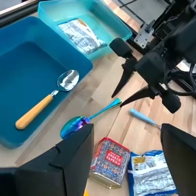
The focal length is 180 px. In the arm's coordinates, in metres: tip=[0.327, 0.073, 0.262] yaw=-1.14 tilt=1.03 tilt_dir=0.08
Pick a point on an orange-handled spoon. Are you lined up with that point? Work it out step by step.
Orange-handled spoon: at (43, 103)
Where the gripper would land if lowered vertically: (42, 185)
Gap right in the image: about -0.032 m
Gap up in the image: about 0.155 m
Image right, in the arm's axes = (cos(yaw), sin(yaw)) = (cos(-1.14), sin(-1.14)) = (0.418, -0.909)
Image up, in the arm's axes = (-sin(yaw), cos(yaw)) = (0.909, 0.418)
Move = gap right * image right + gap up * image up = -0.032 * (0.418, -0.909) + 0.155 * (0.909, 0.418) = (0.128, 0.094) m
Target = tip + move = (0.327, 0.073) + (0.128, 0.094) = (0.455, 0.167) m
Distance to move = sqrt(0.128^2 + 0.094^2) = 0.159 m
Lined up (within 0.02 m)? 0.159 >= 0.02, so no
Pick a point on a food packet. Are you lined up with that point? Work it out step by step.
Food packet: at (80, 33)
Where the gripper would land if lowered vertically: (42, 185)
Gap right in the image: about 0.013 m
Gap up in the image: about 0.383 m
Image right, in the arm's axes = (cos(yaw), sin(yaw)) = (cos(-1.14), sin(-1.14)) = (0.418, -0.909)
Image up, in the arm's axes = (-sin(yaw), cos(yaw)) = (0.909, 0.418)
Move = gap right * image right + gap up * image up = 0.013 * (0.418, -0.909) + 0.383 * (0.909, 0.418) = (0.354, 0.148) m
Target = tip + move = (0.327, 0.073) + (0.354, 0.148) = (0.681, 0.221) m
Distance to move = sqrt(0.354^2 + 0.148^2) = 0.384 m
Lined up (within 0.02 m)? 0.384 >= 0.02, so no
